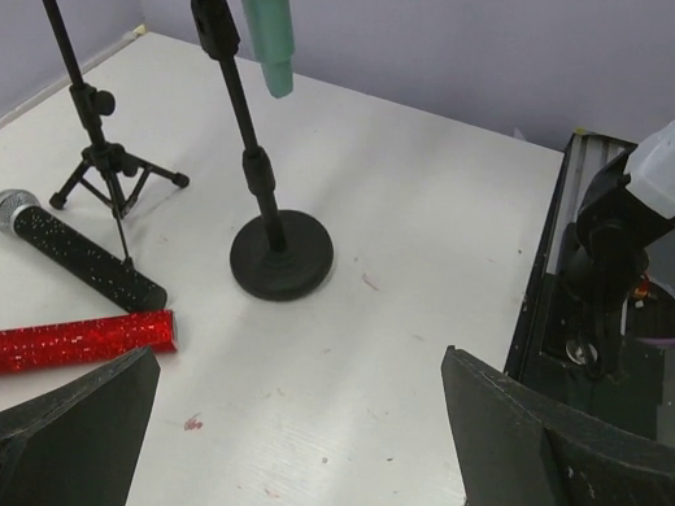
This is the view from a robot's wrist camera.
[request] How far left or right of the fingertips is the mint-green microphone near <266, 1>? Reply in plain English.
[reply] Measured sideways from the fingers, the position of the mint-green microphone near <266, 1> is 28 mm to the left.
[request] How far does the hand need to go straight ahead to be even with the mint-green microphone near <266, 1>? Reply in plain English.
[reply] To be level with the mint-green microphone near <266, 1>, the gripper must still advance 280 mm.
